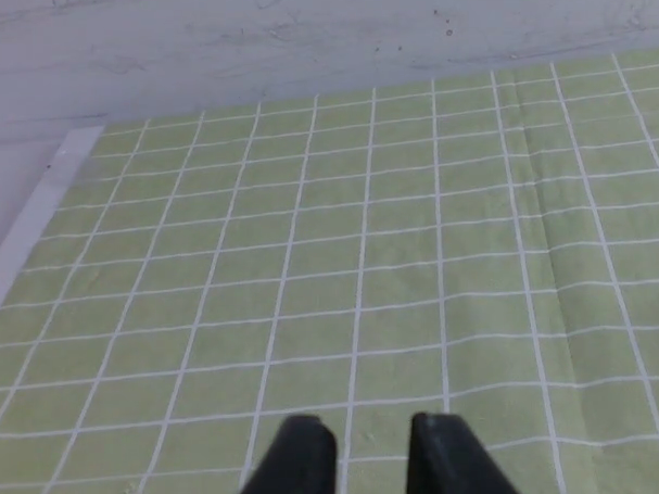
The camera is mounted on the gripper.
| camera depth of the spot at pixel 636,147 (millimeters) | 620 |
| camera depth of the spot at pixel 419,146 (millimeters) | 672 |
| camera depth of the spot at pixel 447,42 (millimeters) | 749 |
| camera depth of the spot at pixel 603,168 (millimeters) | 604 |
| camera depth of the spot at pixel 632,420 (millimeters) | 428 |
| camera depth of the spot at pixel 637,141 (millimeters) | 624 |
